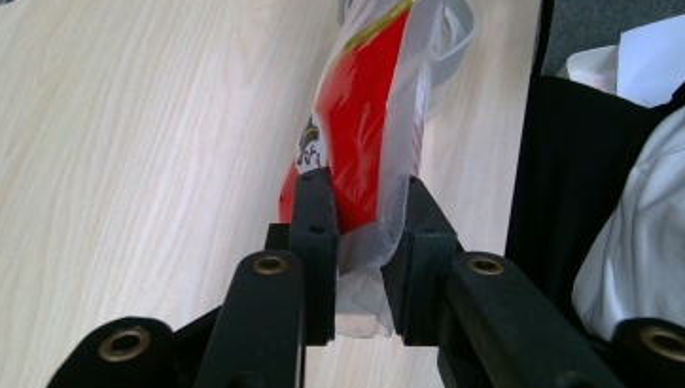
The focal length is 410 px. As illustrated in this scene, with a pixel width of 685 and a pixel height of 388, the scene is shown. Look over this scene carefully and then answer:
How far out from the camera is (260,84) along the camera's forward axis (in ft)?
1.21

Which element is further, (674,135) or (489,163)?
(674,135)

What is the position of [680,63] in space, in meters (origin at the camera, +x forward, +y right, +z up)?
(0.934, 0.746, 0.288)

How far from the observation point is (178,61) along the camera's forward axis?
0.37 metres

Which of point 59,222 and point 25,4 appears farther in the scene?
point 25,4

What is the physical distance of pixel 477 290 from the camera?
0.07 meters

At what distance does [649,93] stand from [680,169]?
69.8cm

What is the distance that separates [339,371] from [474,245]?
142 millimetres

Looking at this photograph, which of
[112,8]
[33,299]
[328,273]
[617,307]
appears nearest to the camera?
[328,273]

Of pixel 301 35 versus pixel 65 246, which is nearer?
pixel 65 246

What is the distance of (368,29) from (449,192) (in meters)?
0.23

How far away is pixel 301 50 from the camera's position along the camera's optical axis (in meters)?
0.38

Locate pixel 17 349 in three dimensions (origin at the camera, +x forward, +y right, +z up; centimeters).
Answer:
(30.3, -25.0, -12.0)

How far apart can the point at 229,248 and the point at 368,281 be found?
0.24 m

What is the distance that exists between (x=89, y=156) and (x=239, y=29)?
176mm

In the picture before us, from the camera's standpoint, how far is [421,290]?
0.09 meters

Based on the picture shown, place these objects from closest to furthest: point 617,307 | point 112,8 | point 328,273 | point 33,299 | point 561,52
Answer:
1. point 328,273
2. point 33,299
3. point 617,307
4. point 112,8
5. point 561,52

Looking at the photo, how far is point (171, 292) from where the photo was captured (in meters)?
0.32

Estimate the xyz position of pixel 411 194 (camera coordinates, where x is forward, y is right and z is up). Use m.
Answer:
(0.104, 0.017, 0.000)

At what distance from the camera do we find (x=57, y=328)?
1.009 feet

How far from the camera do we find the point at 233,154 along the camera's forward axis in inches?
13.73

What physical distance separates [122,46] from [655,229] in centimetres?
48.6

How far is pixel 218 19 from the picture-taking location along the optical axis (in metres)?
0.39
